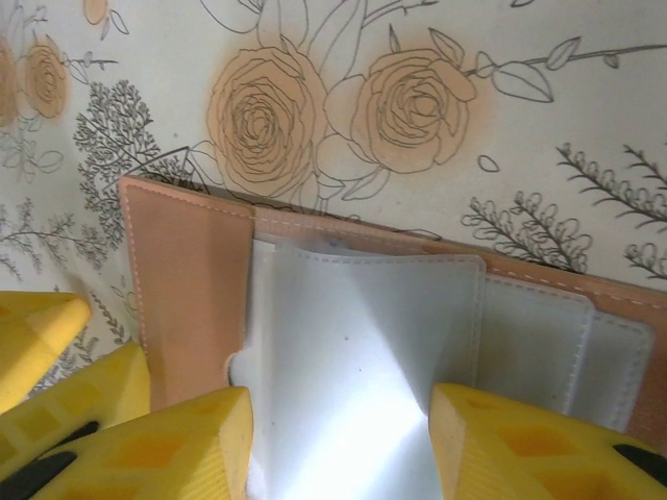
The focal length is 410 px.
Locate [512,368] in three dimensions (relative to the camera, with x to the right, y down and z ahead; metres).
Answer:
(0.038, 0.026, 0.088)

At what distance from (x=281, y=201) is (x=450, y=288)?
50mm

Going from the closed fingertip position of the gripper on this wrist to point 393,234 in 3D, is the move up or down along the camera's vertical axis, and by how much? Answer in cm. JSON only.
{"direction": "up", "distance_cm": 3.9}

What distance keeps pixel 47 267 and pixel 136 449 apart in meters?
0.151

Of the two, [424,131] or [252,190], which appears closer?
[424,131]

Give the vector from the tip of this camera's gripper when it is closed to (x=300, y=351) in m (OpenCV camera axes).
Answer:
(-0.011, -0.009, 0.012)

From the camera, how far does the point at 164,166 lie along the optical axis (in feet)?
0.428

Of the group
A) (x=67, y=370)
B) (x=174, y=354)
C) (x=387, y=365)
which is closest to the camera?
(x=387, y=365)

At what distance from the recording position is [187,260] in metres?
0.131

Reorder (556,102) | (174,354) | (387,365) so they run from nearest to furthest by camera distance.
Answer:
(556,102)
(387,365)
(174,354)

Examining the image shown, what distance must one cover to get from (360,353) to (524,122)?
6.1 cm

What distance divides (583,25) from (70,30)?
0.157 meters

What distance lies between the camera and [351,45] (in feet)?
0.301

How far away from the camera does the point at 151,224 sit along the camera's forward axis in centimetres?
13.5

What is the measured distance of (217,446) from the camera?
69 millimetres

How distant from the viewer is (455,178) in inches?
3.40

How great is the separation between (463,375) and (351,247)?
0.040 metres

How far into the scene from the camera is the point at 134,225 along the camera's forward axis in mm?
140

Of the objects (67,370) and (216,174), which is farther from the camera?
(67,370)

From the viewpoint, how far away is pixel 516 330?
86 millimetres

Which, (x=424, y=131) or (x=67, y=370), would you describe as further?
(x=67, y=370)

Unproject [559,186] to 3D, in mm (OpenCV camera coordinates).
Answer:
(43, -12, 77)

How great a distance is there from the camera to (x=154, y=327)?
147 millimetres

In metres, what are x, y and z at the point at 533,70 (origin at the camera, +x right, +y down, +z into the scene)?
(0.037, -0.034, 0.075)

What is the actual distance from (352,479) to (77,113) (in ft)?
0.509

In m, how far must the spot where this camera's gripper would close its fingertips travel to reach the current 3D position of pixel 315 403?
0.016

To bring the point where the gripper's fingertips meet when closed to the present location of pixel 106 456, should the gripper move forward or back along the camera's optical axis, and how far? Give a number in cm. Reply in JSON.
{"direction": "back", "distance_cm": 3.0}
